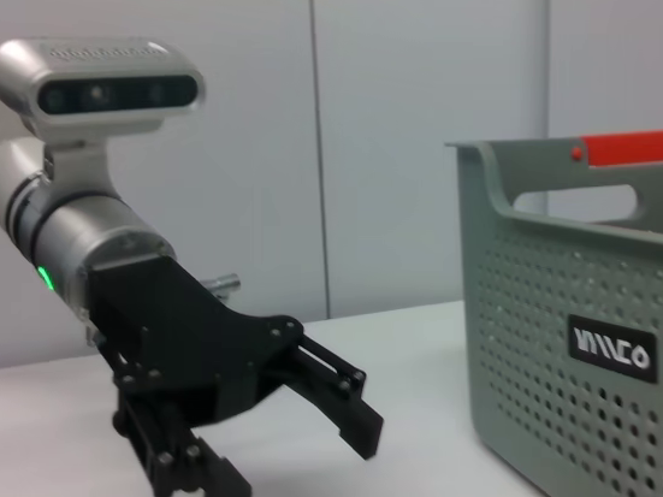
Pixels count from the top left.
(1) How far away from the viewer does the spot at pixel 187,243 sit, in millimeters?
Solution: Roughly 790 mm from the viewpoint.
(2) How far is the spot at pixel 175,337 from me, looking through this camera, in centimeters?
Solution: Close to 35.0 cm.
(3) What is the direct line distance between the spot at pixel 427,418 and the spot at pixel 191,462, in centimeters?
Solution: It comes to 25.3 cm.
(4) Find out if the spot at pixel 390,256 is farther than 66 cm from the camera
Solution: yes
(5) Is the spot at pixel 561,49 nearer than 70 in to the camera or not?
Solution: yes
